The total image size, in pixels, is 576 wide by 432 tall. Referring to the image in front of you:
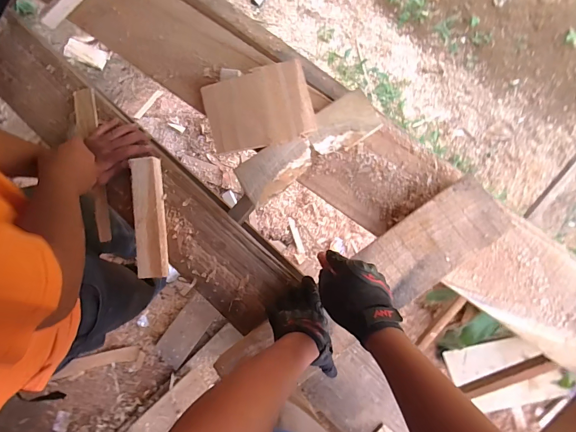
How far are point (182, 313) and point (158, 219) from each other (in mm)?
707

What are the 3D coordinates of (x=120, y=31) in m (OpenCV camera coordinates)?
(-0.359, -0.393, 0.710)

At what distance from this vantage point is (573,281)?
66.3 cm

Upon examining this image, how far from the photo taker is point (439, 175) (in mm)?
675

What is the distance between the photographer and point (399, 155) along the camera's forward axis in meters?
0.675

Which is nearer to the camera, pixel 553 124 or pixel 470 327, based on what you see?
pixel 470 327

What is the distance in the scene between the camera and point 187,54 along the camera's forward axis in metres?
0.696

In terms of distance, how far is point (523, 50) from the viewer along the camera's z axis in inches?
79.20

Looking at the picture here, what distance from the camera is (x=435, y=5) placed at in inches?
78.14

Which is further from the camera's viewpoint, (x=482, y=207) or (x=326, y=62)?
(x=326, y=62)

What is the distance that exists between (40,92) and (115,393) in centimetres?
112.4

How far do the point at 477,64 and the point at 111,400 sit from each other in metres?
2.504

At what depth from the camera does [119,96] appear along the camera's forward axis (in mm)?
1470

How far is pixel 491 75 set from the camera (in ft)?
6.751

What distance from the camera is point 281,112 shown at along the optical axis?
644 millimetres

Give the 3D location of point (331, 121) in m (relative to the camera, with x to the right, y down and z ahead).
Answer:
(0.082, -0.181, 0.667)

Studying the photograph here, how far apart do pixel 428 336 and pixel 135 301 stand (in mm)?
1042

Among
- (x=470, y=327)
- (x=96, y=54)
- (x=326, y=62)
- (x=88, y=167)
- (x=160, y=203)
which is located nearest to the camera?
(x=88, y=167)

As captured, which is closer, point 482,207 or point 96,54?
point 482,207

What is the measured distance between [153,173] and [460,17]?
6.862 ft

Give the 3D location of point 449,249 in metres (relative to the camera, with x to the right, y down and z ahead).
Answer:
(0.276, 0.058, 0.606)

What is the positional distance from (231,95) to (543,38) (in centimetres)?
215.8

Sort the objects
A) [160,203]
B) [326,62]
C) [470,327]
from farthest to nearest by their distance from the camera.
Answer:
[326,62], [470,327], [160,203]
